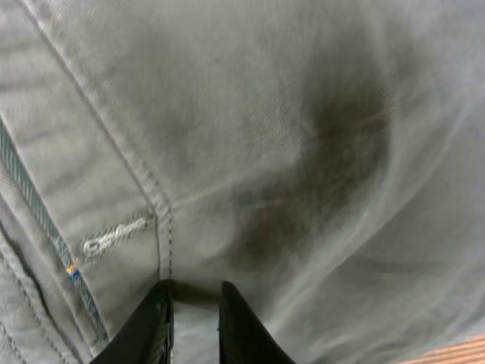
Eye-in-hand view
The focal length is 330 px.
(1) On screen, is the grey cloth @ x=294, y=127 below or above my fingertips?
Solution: Above.
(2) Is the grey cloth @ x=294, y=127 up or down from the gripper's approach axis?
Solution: Up.
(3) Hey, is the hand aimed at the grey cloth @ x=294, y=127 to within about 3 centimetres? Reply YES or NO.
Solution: NO.
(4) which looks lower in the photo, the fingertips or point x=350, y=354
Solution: Point x=350, y=354.
